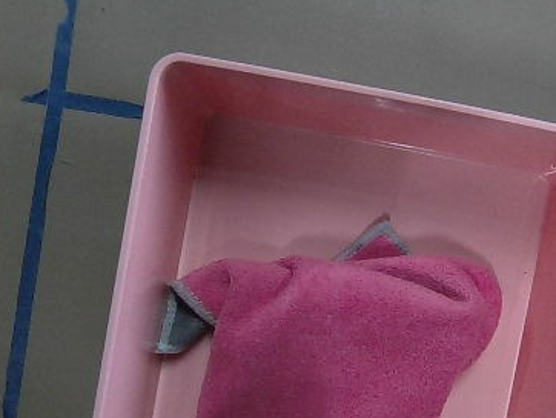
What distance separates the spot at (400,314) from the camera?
40.1 cm
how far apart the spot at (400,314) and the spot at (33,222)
23.3 cm
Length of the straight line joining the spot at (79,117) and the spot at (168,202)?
9.8 cm
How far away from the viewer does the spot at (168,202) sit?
40.1 cm
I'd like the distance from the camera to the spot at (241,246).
44.9 cm
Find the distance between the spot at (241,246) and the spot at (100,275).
9.0 cm
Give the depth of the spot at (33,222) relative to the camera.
45.7 cm
